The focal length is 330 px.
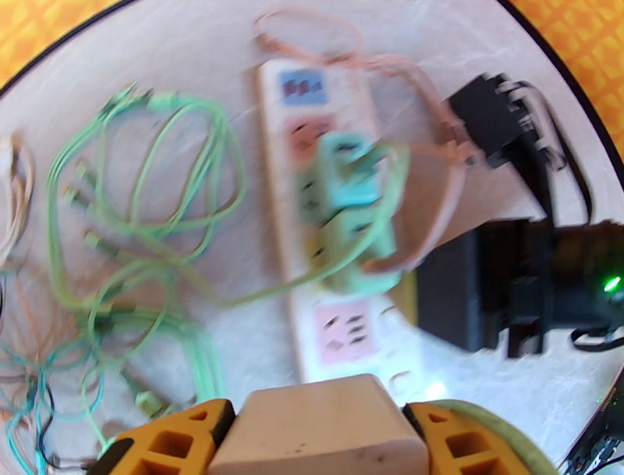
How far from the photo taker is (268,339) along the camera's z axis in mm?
211

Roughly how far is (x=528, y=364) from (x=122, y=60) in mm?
477

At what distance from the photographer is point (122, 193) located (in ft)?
0.699

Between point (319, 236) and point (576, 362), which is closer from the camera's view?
point (319, 236)

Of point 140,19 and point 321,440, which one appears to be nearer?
point 321,440

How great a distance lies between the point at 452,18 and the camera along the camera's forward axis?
30.2 cm

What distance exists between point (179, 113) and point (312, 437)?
0.247m

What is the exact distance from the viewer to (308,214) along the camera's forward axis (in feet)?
0.649

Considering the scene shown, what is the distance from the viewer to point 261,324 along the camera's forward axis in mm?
212

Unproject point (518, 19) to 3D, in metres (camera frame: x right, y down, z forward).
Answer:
(0.341, -0.384, 0.347)

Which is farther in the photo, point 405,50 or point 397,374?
point 405,50

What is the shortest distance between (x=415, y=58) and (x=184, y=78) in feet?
0.724

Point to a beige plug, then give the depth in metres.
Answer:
(313, 446), 0.060 metres

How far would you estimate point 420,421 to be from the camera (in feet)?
0.248

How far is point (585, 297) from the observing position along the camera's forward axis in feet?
0.348

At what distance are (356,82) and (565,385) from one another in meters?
0.354

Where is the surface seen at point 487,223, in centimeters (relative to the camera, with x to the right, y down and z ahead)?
(8.2, -1.2, 13.8)

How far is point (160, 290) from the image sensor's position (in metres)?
0.206
